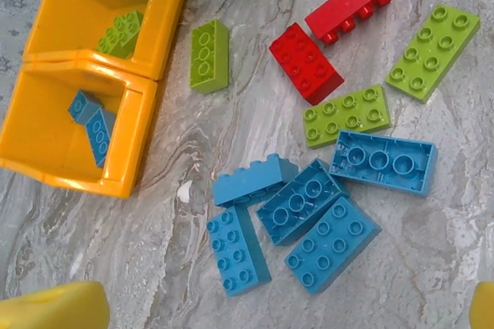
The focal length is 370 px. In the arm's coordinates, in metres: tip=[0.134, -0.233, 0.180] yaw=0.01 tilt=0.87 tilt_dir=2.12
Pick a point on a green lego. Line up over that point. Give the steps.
Green lego: pixel (444, 34)
Where the gripper would land: (426, 281)
Error right in the image ≈ 0.031 m
Error up in the image ≈ 0.158 m
Image right, in the arm's axes = (cos(yaw), sin(yaw)) = (cos(0.01), sin(0.01)) = (1.000, 0.010)
Image up, in the arm's axes = (-sin(yaw), cos(yaw)) = (-0.010, 1.000)
Move = error right × image right + error up × image up = 0.031 × (1.000, 0.010) + 0.158 × (-0.010, 1.000) = (0.029, 0.158) m
New position = tip + move = (0.134, -0.233) + (0.029, 0.158) = (0.163, -0.075) m
Length of the move = √(0.029² + 0.158²) = 0.161 m
Lined up before the move (within 0.02 m)? 0.161 ≥ 0.02, so no
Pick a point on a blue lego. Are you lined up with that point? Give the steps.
Blue lego: pixel (399, 164)
Where the gripper would land: (426, 281)
Error right in the image ≈ -0.005 m
Error up in the image ≈ 0.073 m
Image right, in the arm's axes = (cos(yaw), sin(yaw)) = (cos(0.01), sin(0.01)) = (1.000, 0.010)
Image up, in the arm's axes = (-sin(yaw), cos(yaw)) = (-0.010, 1.000)
Move = error right × image right + error up × image up = -0.005 × (1.000, 0.010) + 0.073 × (-0.010, 1.000) = (-0.006, 0.073) m
New position = tip + move = (0.134, -0.233) + (-0.006, 0.073) = (0.128, -0.160) m
Length of the move = √((-0.006)² + 0.073²) = 0.073 m
Lined up (within 0.02 m)? 0.073 ≥ 0.02, so no
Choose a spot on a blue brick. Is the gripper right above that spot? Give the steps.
Blue brick: pixel (345, 230)
Where the gripper would land: (426, 281)
Error right in the image ≈ -0.044 m
Error up in the image ≈ 0.032 m
Image right, in the arm's axes = (cos(yaw), sin(yaw)) = (cos(0.01), sin(0.01)) = (1.000, 0.010)
Image up, in the arm's axes = (-sin(yaw), cos(yaw)) = (-0.010, 1.000)
Move = error right × image right + error up × image up = -0.044 × (1.000, 0.010) + 0.032 × (-0.010, 1.000) = (-0.044, 0.032) m
New position = tip + move = (0.134, -0.233) + (-0.044, 0.032) = (0.090, -0.201) m
Length of the move = √((-0.044)² + 0.032²) = 0.054 m
Lined up (within 0.02 m)? 0.054 ≥ 0.02, so no
